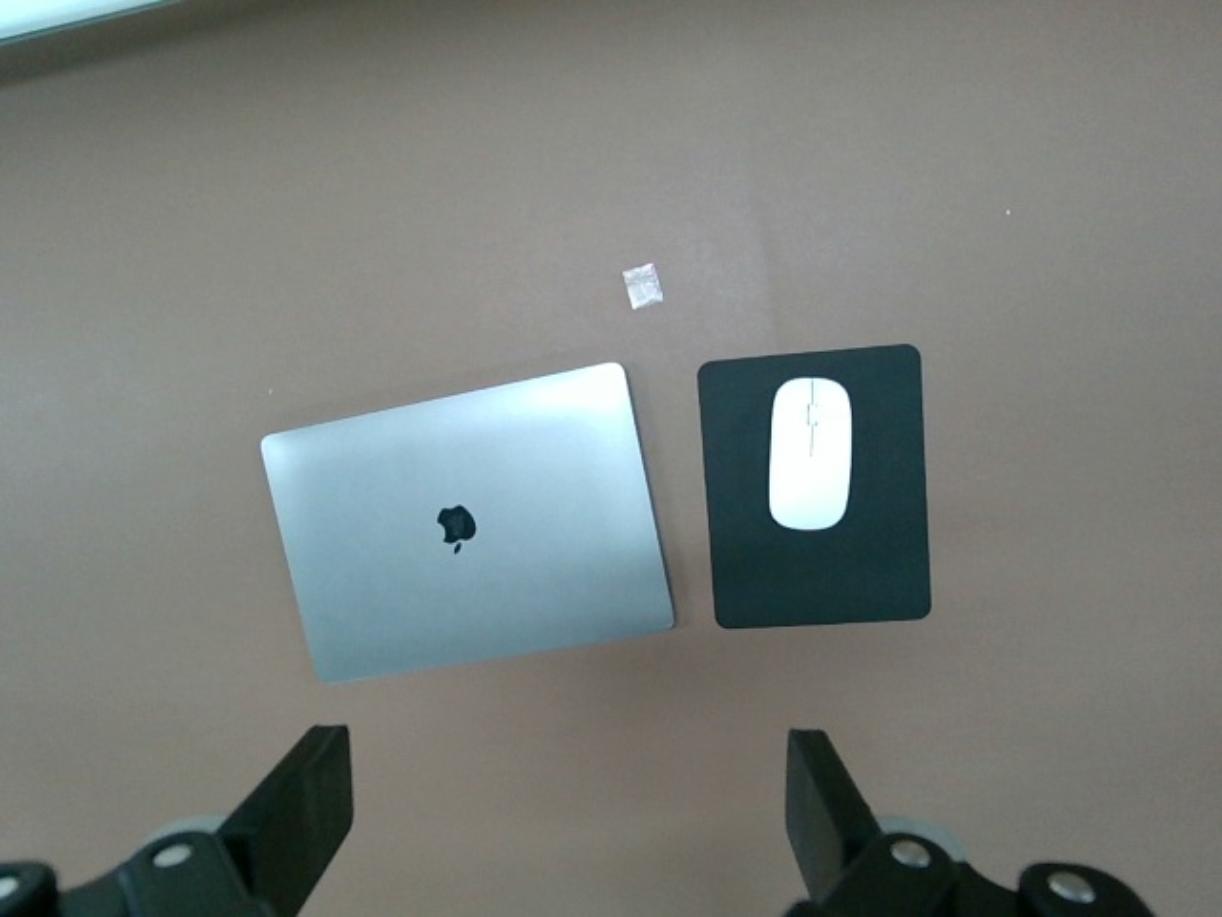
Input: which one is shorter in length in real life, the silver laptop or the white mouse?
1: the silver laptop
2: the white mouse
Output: 2
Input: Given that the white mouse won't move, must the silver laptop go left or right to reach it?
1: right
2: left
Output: 1
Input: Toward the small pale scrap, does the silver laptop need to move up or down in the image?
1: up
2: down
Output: 1
